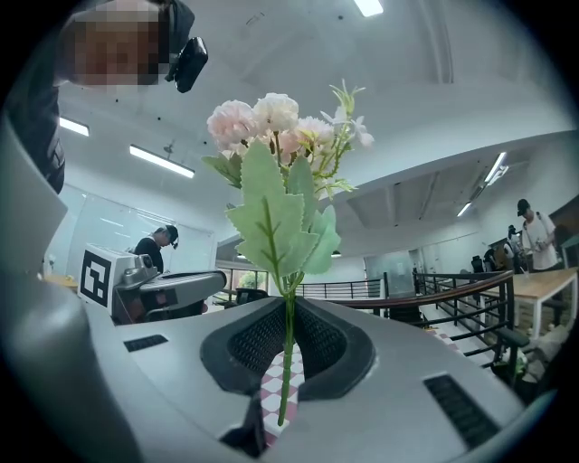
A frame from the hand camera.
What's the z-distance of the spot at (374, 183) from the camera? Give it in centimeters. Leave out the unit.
145.9
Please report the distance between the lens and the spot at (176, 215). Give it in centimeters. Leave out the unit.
321.8
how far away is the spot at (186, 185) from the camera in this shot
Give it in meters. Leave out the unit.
3.397
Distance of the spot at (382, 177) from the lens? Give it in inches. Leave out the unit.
53.4
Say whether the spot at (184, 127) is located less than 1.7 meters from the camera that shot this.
no
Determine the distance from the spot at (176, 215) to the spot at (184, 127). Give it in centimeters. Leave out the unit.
231.6
